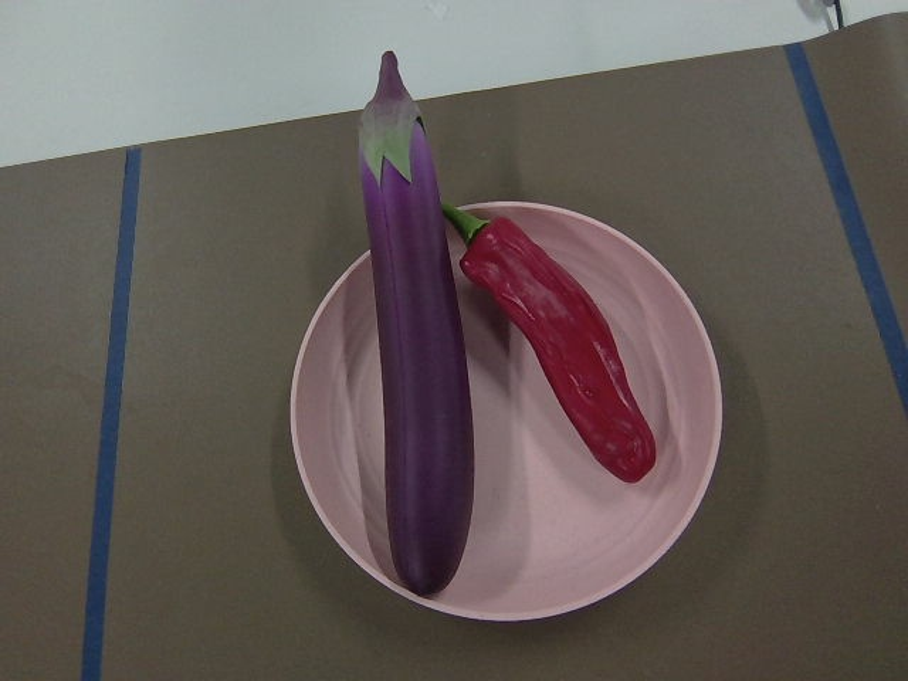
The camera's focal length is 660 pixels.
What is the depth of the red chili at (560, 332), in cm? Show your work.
Real size ~ 13.9 cm
Opposite edges: (480, 219), (653, 462)
Apparent size = sqrt((653 - 480)**2 + (462 - 219)**2) = 298 px
Distance = focal length * real size / apparent size = 660 * 13.9 / 298 = 30.8 cm
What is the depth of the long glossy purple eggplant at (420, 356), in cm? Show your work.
Real size ~ 24.0 cm
Opposite edges: (399, 74), (438, 589)
Apparent size = sqrt((438 - 399)**2 + (589 - 74)**2) = 516 px
Distance = focal length * real size / apparent size = 660 * 24.0 / 516 = 30.7 cm
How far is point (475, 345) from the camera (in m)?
0.34
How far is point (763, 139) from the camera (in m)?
0.36
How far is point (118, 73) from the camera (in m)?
0.57
